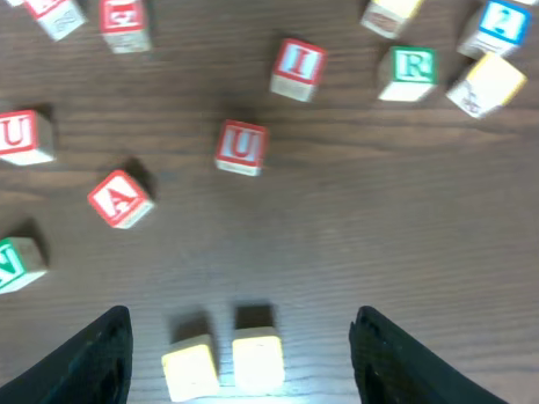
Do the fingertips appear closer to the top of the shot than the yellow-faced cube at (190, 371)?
Yes
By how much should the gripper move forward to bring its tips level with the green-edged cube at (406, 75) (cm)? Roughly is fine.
21
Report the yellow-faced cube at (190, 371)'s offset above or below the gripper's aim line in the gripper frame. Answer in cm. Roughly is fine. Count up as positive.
-13
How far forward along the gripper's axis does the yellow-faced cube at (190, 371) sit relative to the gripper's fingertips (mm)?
96
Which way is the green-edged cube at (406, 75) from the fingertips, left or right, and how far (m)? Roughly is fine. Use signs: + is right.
0.12
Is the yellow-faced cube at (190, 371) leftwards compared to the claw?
Yes
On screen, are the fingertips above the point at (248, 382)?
Yes
